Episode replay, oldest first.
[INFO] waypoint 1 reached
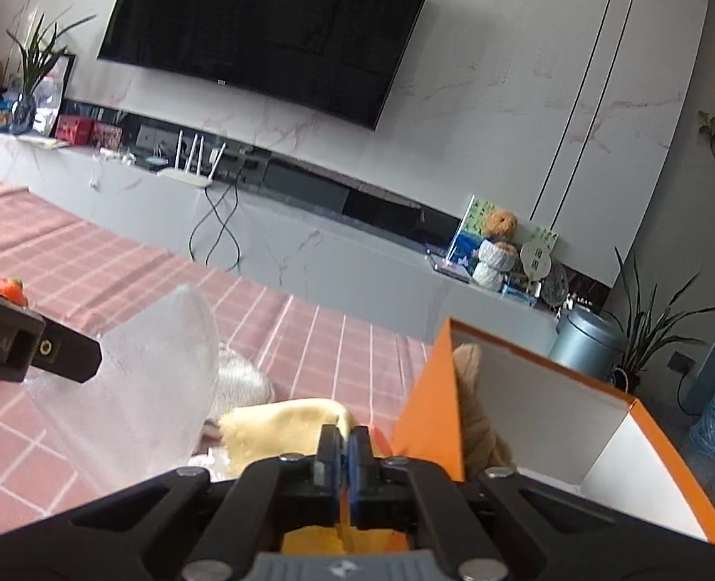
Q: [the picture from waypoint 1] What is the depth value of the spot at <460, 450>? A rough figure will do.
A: It's 20 cm away.
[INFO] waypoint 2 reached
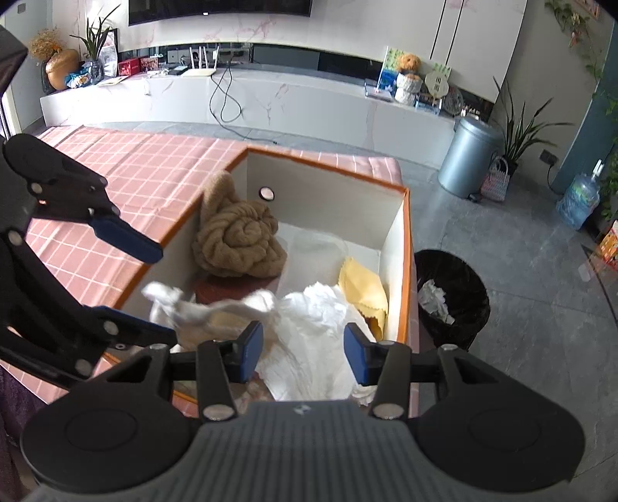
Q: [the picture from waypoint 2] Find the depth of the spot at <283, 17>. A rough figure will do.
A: 121 cm from the camera.
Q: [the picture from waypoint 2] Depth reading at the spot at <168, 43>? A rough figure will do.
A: Maybe 136 cm.
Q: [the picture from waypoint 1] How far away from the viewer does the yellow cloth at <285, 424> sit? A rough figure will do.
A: Depth: 14 cm.
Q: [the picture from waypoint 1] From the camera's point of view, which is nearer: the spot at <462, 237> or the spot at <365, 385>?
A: I'd say the spot at <365, 385>.
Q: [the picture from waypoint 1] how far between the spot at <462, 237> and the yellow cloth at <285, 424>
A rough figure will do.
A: Best guess: 176 cm.
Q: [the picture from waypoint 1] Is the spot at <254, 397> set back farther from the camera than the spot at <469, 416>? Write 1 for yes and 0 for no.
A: 1
